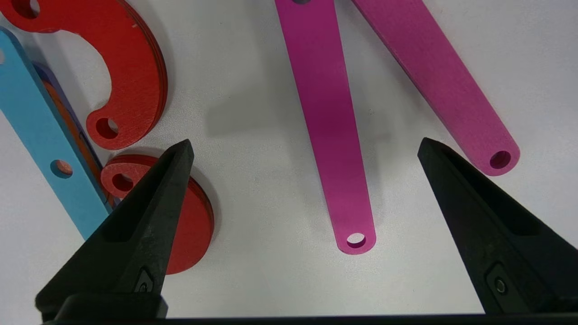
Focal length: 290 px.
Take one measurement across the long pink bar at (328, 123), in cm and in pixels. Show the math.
Actual size ≈ 2.0 cm
Endpoints: (308, 129), (354, 118)
Apparent size = sqrt((354 - 308)^2 + (129 - 118)^2) = 47 px
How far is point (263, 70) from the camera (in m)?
0.12
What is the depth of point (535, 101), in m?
0.13
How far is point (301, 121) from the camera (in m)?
0.13
